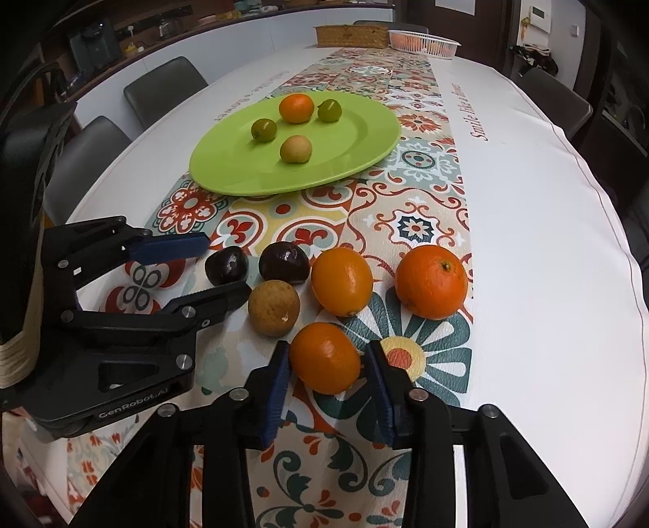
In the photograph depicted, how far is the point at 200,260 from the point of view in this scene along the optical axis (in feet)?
0.555

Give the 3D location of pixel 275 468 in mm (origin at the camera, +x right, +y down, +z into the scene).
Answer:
(-28, 98, 101)

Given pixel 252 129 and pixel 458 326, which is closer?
pixel 458 326

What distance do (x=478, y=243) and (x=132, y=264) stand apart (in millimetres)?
288

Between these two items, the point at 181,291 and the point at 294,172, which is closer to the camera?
the point at 181,291

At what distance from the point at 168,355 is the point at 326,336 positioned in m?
0.068

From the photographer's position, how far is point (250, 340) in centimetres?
13.7

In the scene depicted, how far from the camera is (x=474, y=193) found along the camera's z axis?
182 millimetres

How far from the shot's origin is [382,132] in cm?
20.5

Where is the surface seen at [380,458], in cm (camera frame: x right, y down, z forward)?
(2.6, 9.0, 10.1)

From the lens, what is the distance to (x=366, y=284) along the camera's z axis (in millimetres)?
124

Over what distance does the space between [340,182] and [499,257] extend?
0.138m

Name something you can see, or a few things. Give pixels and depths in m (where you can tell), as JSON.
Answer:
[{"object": "mandarin", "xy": [324, 358], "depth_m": 0.105}, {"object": "white basket", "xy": [424, 42]}, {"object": "wicker box", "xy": [351, 35]}, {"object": "long worktop", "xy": [547, 227]}]

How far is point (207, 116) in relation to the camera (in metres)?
0.327

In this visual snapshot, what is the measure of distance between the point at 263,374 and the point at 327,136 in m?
0.230

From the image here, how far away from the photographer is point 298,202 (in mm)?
188

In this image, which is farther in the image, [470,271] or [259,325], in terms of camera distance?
[470,271]

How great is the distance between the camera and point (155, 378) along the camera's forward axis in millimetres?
69
